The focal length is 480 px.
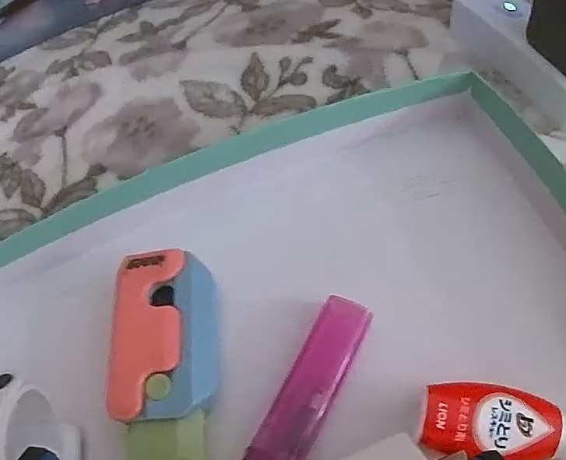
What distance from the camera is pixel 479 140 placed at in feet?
0.747

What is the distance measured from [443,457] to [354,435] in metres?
0.035

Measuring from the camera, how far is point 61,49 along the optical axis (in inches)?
13.72

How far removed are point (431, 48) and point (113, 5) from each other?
26.0 centimetres

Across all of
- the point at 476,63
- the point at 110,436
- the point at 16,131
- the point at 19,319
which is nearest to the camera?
the point at 110,436

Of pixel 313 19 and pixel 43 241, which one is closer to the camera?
pixel 43 241

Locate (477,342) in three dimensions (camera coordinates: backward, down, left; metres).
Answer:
(-0.174, 0.042, -0.077)

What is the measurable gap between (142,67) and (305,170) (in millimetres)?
154

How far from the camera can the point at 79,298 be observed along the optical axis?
207mm

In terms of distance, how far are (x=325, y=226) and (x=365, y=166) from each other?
0.127 ft

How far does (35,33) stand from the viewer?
0.357 m

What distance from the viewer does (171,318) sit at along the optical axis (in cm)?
17.5

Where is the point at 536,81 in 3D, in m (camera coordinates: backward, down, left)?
(-0.238, -0.090, -0.144)

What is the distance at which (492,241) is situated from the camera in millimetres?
198

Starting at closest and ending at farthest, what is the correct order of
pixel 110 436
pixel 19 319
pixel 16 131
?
1. pixel 110 436
2. pixel 19 319
3. pixel 16 131

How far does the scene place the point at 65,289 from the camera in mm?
211

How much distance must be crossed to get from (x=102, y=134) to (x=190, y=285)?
14.2cm

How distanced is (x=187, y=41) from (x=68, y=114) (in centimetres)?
9.6

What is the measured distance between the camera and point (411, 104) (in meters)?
0.225

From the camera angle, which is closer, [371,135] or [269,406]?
[269,406]

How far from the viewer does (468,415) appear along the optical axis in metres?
0.140

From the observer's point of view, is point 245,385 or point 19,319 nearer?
point 245,385

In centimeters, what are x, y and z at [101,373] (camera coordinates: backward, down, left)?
(-18.6, 5.9, 7.7)
